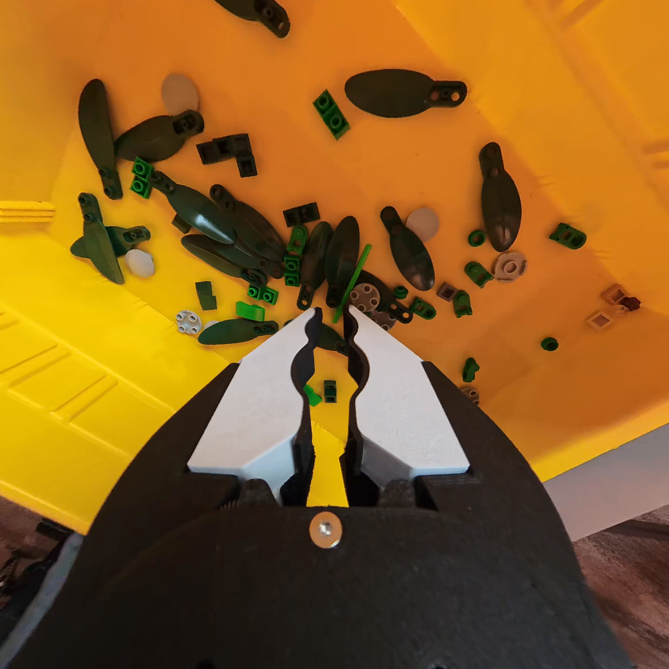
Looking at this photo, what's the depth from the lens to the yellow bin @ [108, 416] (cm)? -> 12.2 cm
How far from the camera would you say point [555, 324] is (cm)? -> 15.3 cm
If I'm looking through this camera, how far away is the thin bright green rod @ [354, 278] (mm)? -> 143 mm
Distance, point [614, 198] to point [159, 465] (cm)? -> 16.6 cm
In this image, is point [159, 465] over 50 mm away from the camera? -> Yes
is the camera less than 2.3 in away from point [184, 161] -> No
